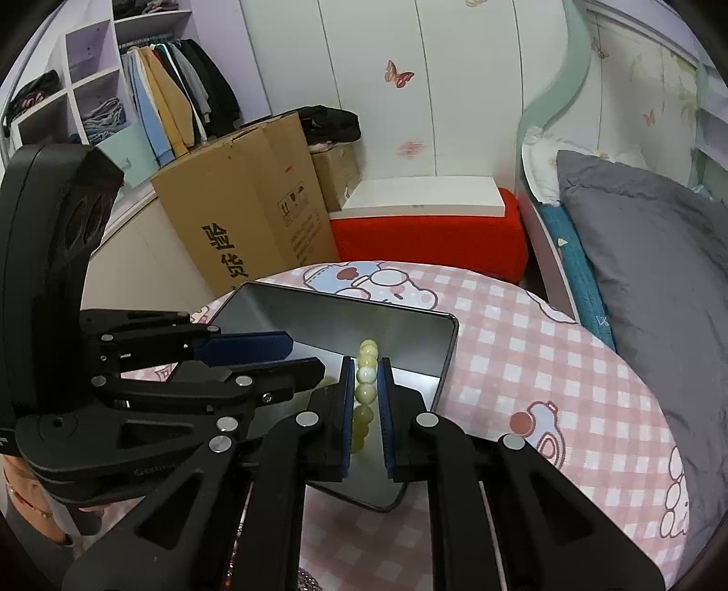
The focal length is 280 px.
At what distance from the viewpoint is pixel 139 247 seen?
697 mm

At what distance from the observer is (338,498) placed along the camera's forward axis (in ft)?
0.429

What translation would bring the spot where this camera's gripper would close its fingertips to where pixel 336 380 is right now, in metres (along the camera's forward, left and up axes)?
(0.058, 0.020, -0.022)

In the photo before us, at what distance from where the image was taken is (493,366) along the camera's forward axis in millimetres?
172

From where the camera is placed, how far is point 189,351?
0.126 metres

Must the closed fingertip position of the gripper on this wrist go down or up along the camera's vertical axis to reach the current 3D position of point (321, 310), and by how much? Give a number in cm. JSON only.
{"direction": "up", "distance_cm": 2.8}

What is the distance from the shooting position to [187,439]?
6.2 centimetres

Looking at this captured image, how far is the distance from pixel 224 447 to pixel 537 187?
1.114 metres

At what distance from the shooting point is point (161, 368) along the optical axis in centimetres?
22.6

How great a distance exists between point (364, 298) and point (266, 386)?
0.459 feet

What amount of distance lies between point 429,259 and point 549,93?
2.968ft

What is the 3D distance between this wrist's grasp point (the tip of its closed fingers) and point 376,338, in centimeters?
4.0

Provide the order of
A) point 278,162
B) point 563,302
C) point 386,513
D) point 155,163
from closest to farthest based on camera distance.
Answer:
point 386,513 → point 563,302 → point 278,162 → point 155,163

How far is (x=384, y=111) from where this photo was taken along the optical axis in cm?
101.1

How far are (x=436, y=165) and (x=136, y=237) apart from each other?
122.4cm

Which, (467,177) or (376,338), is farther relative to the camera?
(467,177)

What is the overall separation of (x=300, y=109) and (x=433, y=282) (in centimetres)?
99.2

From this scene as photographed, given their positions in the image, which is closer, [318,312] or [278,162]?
[318,312]

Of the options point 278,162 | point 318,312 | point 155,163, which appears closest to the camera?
point 318,312

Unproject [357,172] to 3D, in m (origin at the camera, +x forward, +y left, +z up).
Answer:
(1.227, 0.026, 0.572)

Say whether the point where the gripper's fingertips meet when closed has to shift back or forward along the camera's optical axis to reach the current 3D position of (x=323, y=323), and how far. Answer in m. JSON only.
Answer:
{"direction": "forward", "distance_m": 0.049}

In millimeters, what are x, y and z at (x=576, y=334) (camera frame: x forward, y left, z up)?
(171, -166, -30)

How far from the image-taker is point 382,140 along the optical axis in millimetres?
1113

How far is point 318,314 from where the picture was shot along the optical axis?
0.172 m

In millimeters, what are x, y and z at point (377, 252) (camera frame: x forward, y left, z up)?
(1120, -59, 171)

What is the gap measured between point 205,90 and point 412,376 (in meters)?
1.314

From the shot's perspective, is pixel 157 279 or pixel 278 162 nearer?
pixel 278 162
